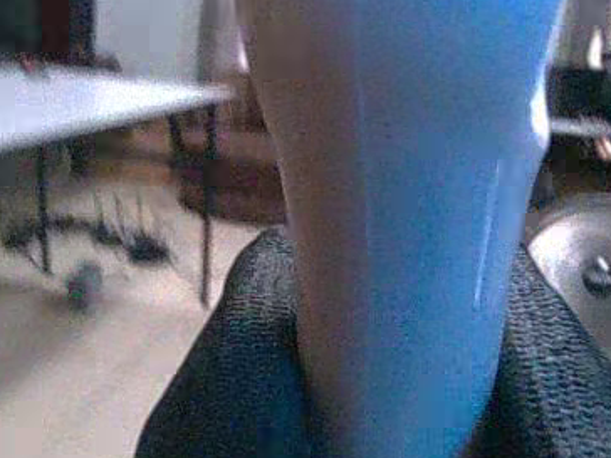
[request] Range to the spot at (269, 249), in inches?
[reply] About 3.2 in
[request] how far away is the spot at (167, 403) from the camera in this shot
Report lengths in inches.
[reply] About 2.6 in
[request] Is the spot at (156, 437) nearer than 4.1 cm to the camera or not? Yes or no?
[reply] No
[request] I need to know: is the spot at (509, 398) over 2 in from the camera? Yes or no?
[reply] Yes
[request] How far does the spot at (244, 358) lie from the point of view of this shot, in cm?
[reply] About 6.5 cm
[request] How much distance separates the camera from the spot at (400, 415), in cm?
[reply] About 6.2 cm
